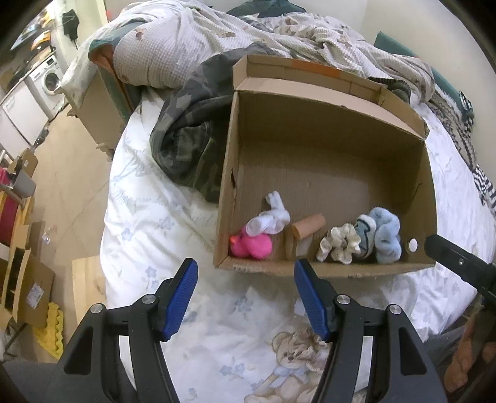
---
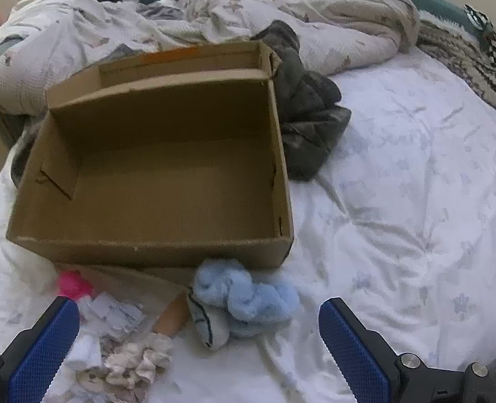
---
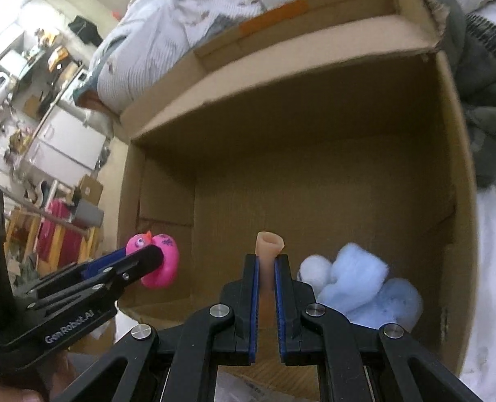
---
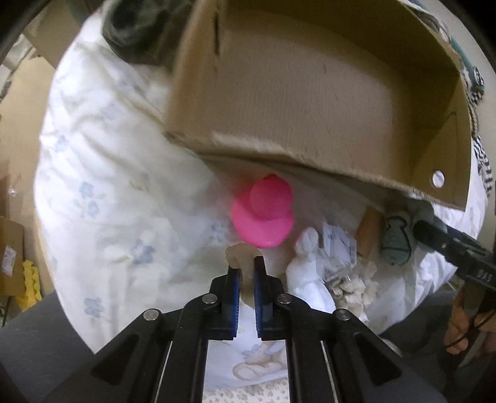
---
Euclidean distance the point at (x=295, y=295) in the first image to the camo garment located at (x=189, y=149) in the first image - 247 mm.
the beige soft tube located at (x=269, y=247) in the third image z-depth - 115 mm.
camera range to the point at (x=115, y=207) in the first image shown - 264 mm.
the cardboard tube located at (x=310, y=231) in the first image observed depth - 237 mm.
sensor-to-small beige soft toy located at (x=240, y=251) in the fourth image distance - 123 mm.
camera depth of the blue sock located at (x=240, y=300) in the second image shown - 213 mm.
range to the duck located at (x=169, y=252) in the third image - 194 mm.
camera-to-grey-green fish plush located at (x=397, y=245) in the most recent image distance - 149 mm.
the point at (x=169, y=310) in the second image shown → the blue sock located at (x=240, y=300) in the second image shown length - 96 mm.
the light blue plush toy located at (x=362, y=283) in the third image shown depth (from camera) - 127 mm.
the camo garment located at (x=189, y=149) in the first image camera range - 257 mm.
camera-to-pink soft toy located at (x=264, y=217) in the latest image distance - 121 mm.
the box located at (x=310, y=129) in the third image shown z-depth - 201 mm.
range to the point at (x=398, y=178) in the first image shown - 248 mm.
